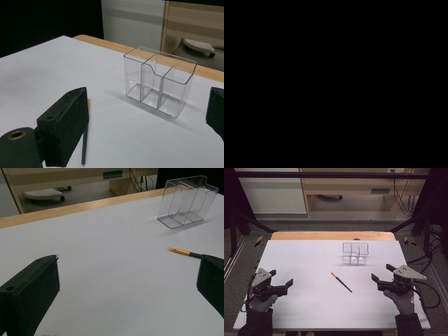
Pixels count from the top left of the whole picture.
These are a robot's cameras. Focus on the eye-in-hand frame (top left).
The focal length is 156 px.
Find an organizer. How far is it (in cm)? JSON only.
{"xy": [160, 80], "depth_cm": 27.6}
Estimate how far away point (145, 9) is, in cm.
146.4
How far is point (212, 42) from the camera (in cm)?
133.4
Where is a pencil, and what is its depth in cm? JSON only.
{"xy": [84, 143], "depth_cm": 25.9}
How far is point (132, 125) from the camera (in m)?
0.292
